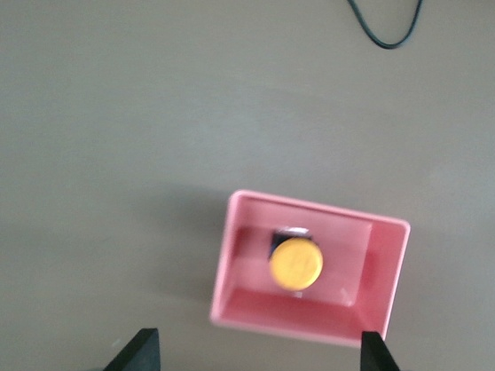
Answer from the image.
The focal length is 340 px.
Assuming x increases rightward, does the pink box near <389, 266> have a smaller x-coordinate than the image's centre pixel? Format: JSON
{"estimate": "no"}
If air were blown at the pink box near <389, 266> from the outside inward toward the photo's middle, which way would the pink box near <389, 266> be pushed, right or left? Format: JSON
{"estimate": "left"}
